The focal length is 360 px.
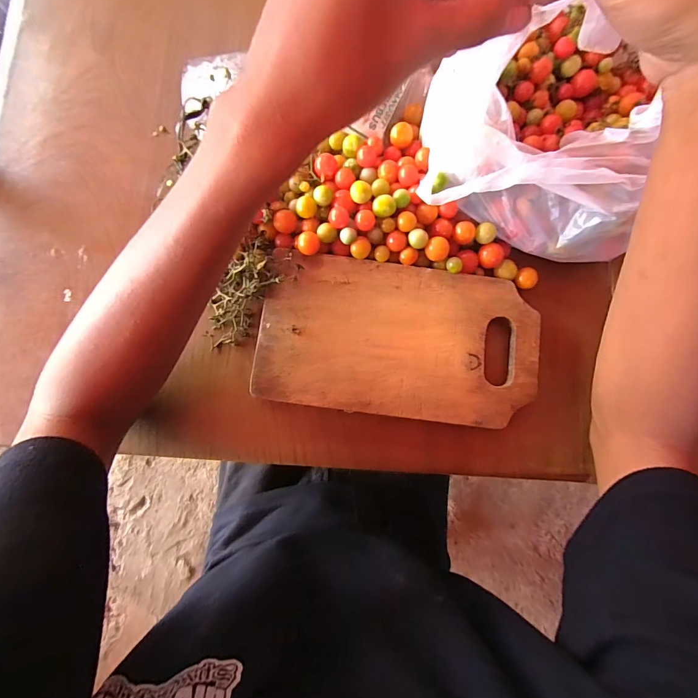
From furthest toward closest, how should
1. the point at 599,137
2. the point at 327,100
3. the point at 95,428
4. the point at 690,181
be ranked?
the point at 599,137 → the point at 95,428 → the point at 690,181 → the point at 327,100

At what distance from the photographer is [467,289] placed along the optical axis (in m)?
0.325

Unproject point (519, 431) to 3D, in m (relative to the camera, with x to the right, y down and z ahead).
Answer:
(0.154, 0.074, 0.324)

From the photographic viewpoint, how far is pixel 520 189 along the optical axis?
0.985ft

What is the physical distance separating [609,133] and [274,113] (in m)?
0.280

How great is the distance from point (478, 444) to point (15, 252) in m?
0.451

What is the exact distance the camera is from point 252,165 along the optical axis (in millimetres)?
159

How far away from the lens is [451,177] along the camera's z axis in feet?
1.020

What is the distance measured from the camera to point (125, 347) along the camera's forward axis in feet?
0.701

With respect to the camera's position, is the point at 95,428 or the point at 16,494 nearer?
the point at 16,494

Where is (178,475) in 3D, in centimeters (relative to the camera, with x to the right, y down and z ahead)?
(-47.2, 34.9, 99.6)

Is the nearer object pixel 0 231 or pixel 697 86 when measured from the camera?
pixel 697 86

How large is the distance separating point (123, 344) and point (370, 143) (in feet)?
0.864

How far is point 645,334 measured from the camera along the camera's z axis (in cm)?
23.1

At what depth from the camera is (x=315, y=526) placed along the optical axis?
41.9 cm

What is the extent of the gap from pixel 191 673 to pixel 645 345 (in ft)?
1.104

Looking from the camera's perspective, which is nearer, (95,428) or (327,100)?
(327,100)

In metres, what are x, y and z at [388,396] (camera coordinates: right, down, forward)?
(0.035, 0.041, 0.309)

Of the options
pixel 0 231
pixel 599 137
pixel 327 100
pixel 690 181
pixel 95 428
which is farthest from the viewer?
pixel 0 231

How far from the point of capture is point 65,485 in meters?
0.203

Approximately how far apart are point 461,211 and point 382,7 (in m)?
0.208

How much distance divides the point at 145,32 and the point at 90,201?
0.192m

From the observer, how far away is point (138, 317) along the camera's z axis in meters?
0.206
